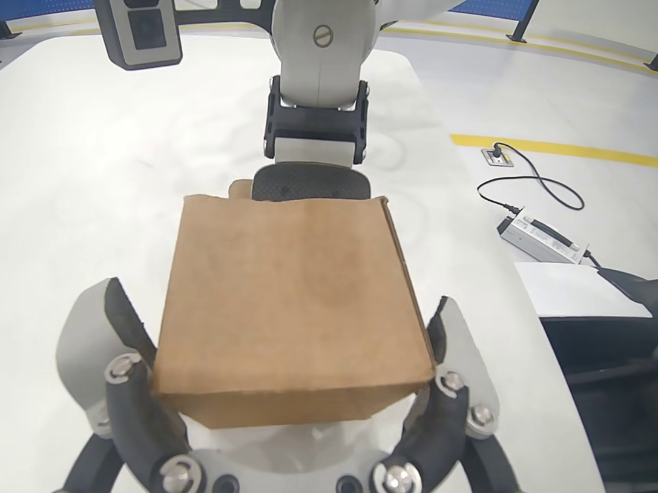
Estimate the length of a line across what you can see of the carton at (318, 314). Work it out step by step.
Actual size ≈ 8.4 cm
Edges: (163, 311), (421, 316)
Size in pixels = √((421 − 163)² + (316 − 311)²) = 258 px
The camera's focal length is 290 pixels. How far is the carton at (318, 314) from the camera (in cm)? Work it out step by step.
Depth = focal length × actual size / size in pixels = 290 × 8.4 / 258 = 9.4 cm
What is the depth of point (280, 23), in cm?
11.9
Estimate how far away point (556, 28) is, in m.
2.262
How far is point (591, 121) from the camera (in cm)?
154.2
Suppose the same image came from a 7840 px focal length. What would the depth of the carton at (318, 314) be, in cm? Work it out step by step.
Depth = focal length × actual size / size in pixels = 7840 × 8.4 / 258 = 255.3 cm
